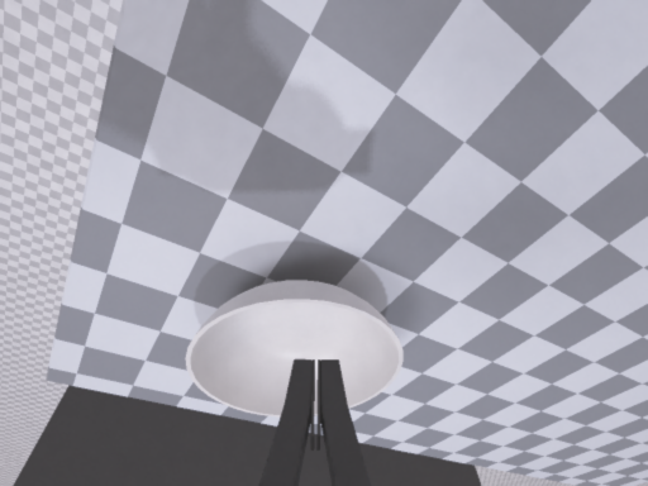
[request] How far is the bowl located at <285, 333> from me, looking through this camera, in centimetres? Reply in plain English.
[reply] The distance from the camera to the bowl located at <285, 333> is 28.9 centimetres.
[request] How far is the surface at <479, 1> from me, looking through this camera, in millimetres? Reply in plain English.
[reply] The camera sees the surface at <479, 1> at a depth of 149 millimetres.
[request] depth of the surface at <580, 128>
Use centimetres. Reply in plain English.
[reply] The surface at <580, 128> appears at a camera distance of 18.9 centimetres.
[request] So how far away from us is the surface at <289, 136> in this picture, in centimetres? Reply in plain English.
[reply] Along the camera's viewing axis, the surface at <289, 136> is 18.3 centimetres out.
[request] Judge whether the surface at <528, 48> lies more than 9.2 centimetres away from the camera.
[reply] Yes
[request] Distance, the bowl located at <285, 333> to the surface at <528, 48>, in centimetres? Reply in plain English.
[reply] distance from the bowl located at <285, 333> to the surface at <528, 48> is roughly 25.0 centimetres
